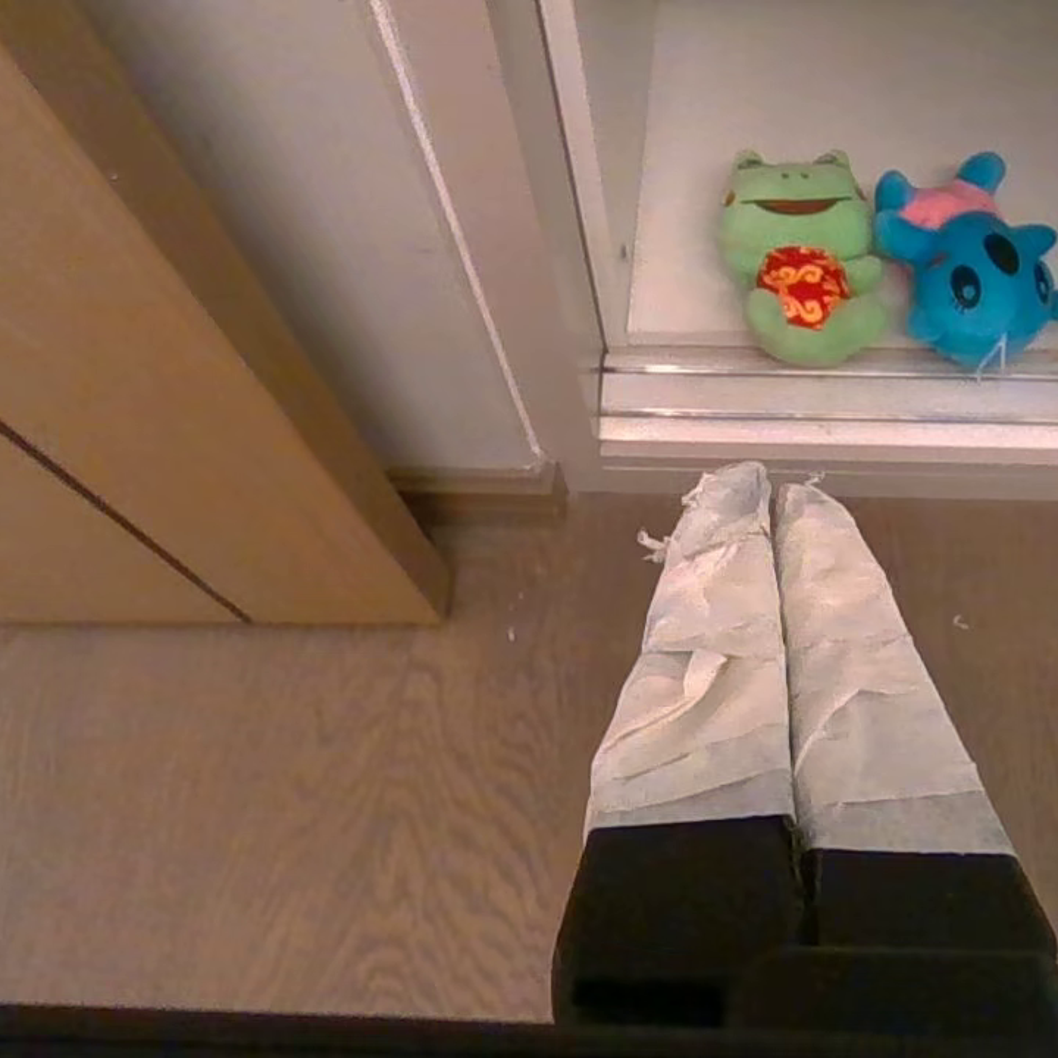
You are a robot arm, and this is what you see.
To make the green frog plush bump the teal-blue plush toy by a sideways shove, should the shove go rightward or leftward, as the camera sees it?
rightward
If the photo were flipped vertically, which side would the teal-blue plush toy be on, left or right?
right
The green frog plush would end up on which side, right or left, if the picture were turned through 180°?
left
